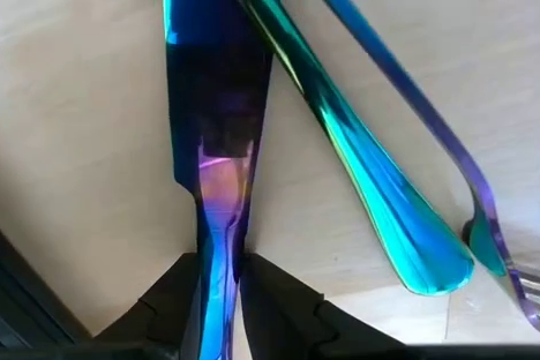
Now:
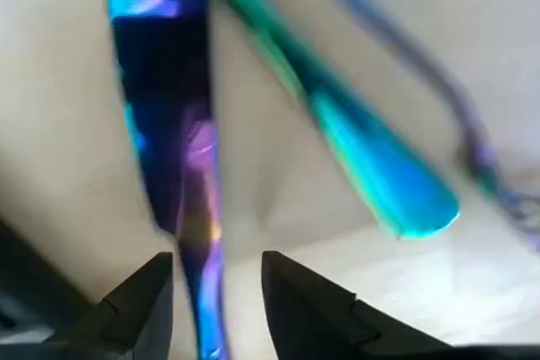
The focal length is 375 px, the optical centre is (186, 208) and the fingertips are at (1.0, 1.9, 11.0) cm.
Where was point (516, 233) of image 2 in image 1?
[513, 306]
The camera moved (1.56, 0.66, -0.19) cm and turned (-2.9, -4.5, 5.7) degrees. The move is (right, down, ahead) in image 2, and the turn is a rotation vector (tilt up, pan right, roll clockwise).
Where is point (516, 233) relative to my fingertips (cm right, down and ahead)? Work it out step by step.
Match in image 1: (513, 306)
Lens distortion: small
Corrected for the turn = (513, 306) rotated by (2.9, 4.5, -5.7) degrees = (573, 256)
Parallax in x = 573 - 516 = 57 px
Pixels from centre = 573 - 186 = 387 px
Depth = (focal length * move right - pixels from centre * move ahead) / parallax = (375 * 1.56 - 387 * (-0.19)) / 57 = (585 - (-73.53)) / 57 = 658.53 / 57 = 11.6 cm
Right of the camera: about 10.4 cm
Down from the camera: about 0.8 cm
From the fingertips = (right, down, depth) - fingertips = (10.4, 0.8, 11.6) - (1.0, 1.9, 11.0) = (9.4, -1.1, 0.6) cm
Would the fingertips close on that exact spot? no
